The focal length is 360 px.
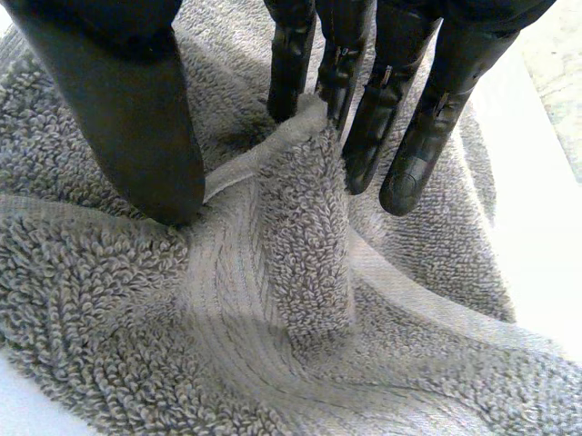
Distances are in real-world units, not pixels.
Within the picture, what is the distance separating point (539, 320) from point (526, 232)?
0.088 metres

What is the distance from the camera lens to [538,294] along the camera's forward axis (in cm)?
30.1

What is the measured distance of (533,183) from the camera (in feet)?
1.277

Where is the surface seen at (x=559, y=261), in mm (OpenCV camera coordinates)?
(273, 46, 356)

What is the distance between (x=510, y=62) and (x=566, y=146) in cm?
14.9

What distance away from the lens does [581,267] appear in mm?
387

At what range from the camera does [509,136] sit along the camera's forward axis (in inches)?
15.64

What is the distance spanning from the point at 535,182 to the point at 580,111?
215mm

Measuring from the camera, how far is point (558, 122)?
52.8 cm

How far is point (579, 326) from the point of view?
327 millimetres

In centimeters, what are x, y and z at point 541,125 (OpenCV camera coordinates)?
(35.5, -12.5, 49.6)

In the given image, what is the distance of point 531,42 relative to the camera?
1.821ft

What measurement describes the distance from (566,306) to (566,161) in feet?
0.966

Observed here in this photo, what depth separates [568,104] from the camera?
1.705ft

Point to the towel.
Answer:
(135, 300)
